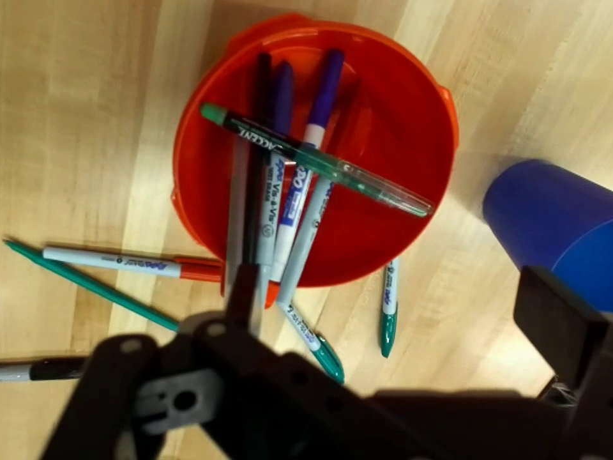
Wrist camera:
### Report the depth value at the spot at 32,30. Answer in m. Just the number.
0.253

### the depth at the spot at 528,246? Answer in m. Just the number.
0.288

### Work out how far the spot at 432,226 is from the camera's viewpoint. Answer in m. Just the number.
0.361

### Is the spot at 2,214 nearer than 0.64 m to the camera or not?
Yes.

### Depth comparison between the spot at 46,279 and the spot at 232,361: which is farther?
spot at 46,279

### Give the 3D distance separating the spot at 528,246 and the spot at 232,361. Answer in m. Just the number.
0.241

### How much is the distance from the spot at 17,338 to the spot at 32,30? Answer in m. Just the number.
0.227

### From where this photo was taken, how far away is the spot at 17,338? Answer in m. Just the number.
0.355

